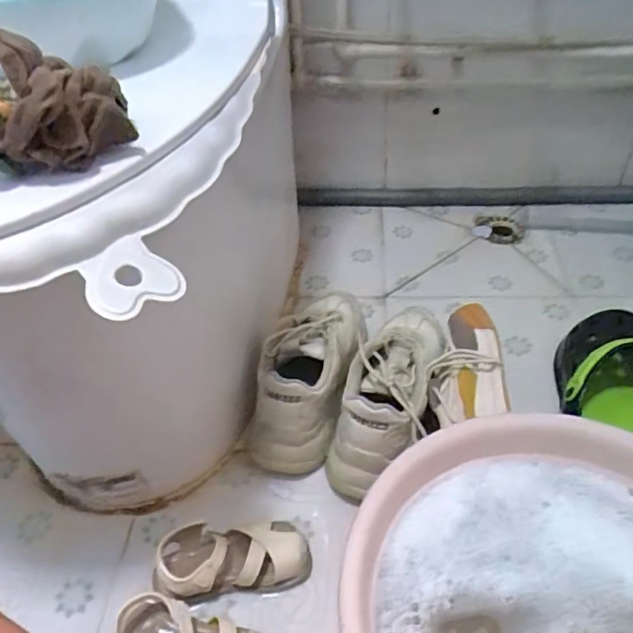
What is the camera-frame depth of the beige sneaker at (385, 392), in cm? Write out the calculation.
Opposite edges: (414, 306), (354, 500)
Actual size parallel to the image plane ≈ 25.1 cm
Size in the image = √((414 - 354)² + (500 - 306)²) = 203 px
Focal length ≈ 570 px
Distance = focal length · actual size / size in the image = 570 · 25.1 / 203 = 70.5 cm
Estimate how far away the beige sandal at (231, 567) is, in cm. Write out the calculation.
Opposite edges: (154, 565), (311, 563)
Actual size parallel to the image plane ≈ 16.3 cm
Size in the image = √((311 - 154)² + (565 - 563)²) = 157 px
Distance = focal length · actual size / size in the image = 570 · 16.3 / 157 = 59.2 cm
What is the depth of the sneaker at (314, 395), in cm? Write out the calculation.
Opposite edges: (333, 293), (272, 472)
Actual size parallel to the image plane ≈ 24.7 cm
Size in the image = √((333 - 272)² + (472 - 293)²) = 189 px
Distance = focal length · actual size / size in the image = 570 · 24.7 / 189 = 74.5 cm
